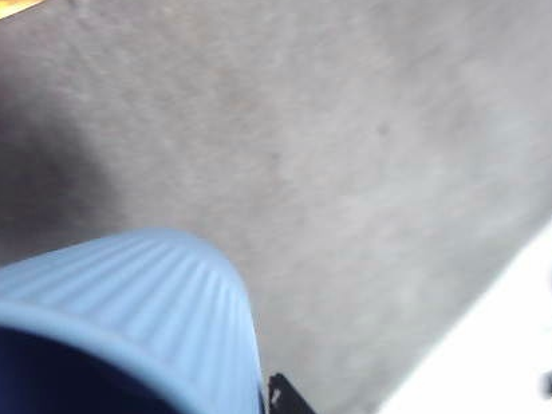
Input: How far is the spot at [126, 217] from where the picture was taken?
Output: About 27.0 centimeters.
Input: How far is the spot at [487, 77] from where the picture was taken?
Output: About 42.5 centimeters.
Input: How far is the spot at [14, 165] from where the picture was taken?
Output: About 24.7 centimeters.
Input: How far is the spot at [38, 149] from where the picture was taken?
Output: About 25.3 centimeters.
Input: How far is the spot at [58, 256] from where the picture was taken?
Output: About 10.4 centimeters.
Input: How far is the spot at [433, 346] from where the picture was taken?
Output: About 36.4 centimeters.
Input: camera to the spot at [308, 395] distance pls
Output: About 31.0 centimeters.
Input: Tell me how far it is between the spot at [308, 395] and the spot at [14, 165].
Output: About 18.0 centimeters.
